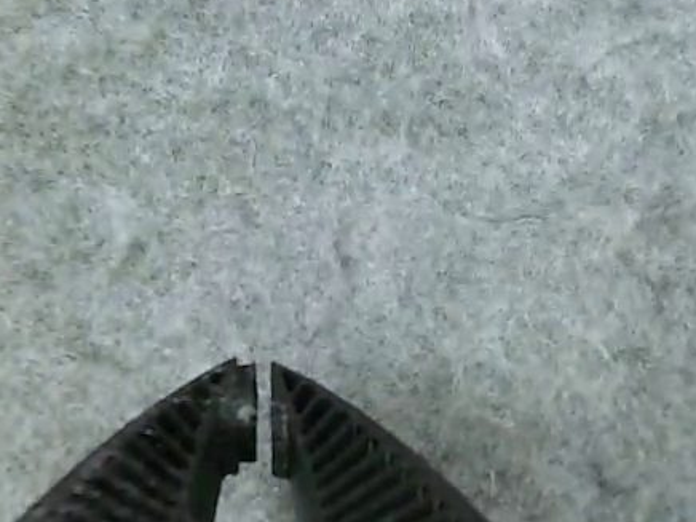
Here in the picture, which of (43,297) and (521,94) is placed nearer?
(43,297)

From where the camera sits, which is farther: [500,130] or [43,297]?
[500,130]

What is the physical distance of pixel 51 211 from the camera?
14.9cm

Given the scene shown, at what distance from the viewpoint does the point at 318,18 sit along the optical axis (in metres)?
0.17

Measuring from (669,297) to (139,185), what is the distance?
0.12 m

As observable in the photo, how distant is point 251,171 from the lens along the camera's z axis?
15.8 centimetres

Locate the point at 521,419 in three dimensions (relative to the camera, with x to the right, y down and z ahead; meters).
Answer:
(0.037, 0.034, 0.156)

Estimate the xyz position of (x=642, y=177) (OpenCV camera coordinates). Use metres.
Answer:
(0.068, -0.019, 0.173)

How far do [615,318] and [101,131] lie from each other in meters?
0.12

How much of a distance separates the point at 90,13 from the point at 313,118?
0.180 ft

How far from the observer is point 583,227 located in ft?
0.55

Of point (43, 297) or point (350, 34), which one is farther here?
point (350, 34)

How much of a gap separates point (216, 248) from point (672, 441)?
0.11 m

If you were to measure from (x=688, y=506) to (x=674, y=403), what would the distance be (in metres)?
0.02

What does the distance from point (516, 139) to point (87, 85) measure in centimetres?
9.7

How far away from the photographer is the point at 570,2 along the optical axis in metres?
0.18

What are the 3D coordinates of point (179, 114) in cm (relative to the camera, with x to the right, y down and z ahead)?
(-3.7, -3.2, 15.8)

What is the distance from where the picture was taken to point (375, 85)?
0.548 feet

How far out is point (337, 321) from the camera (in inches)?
6.06

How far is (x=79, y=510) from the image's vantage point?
0.300 feet

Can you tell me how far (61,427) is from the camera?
0.14m
